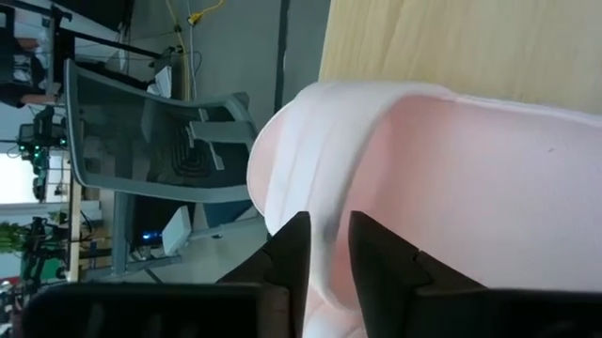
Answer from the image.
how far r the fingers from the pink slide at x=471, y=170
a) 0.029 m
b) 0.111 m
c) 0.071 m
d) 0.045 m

c

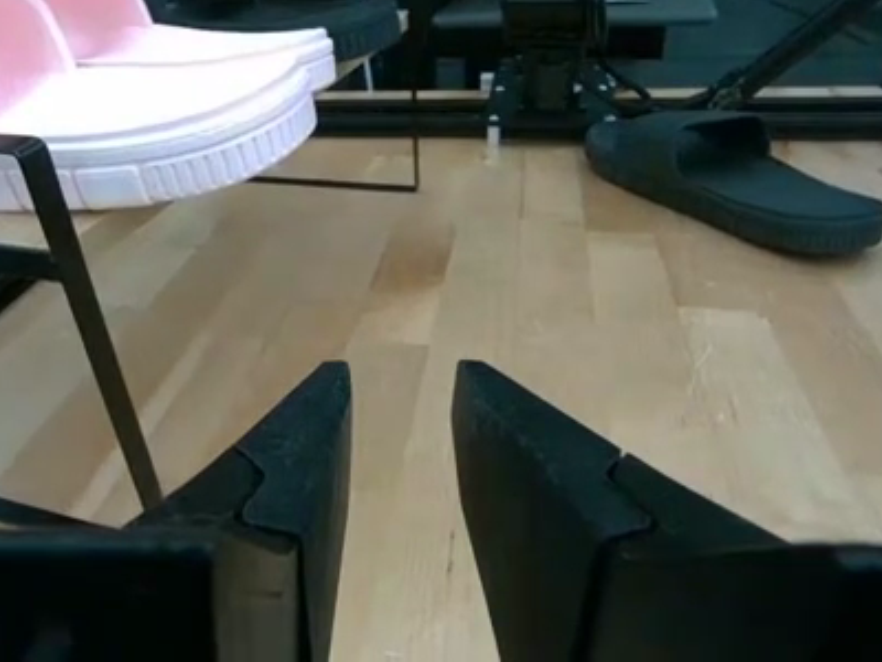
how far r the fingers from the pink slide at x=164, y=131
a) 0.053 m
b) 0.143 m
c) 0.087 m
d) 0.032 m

b

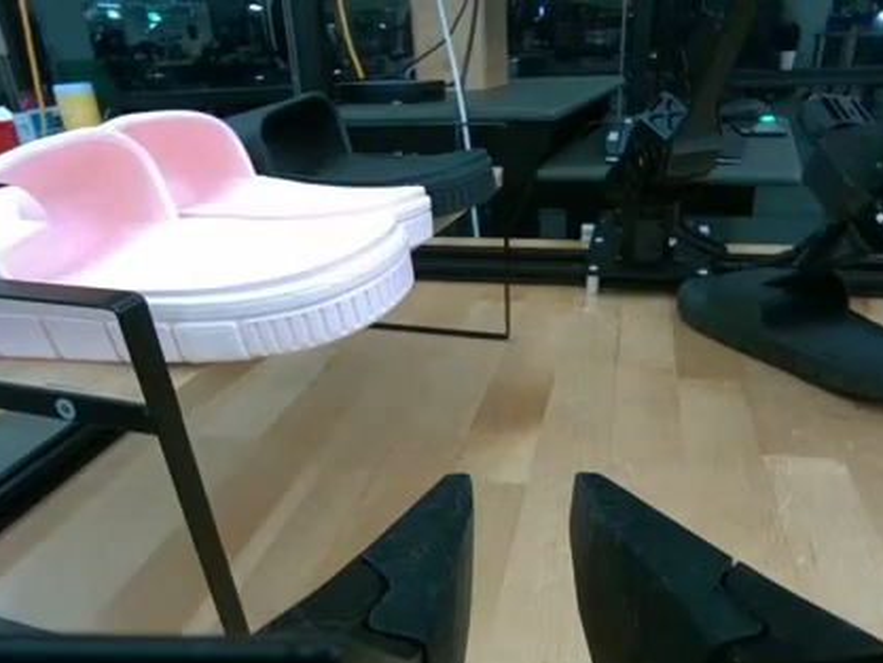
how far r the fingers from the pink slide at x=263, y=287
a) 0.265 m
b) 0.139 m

b

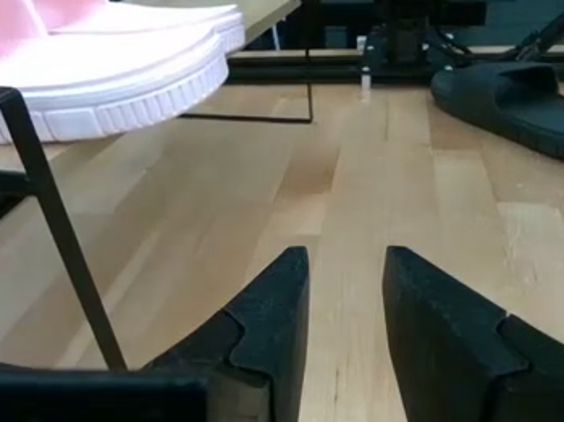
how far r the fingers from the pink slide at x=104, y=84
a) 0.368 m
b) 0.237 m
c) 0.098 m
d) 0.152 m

d

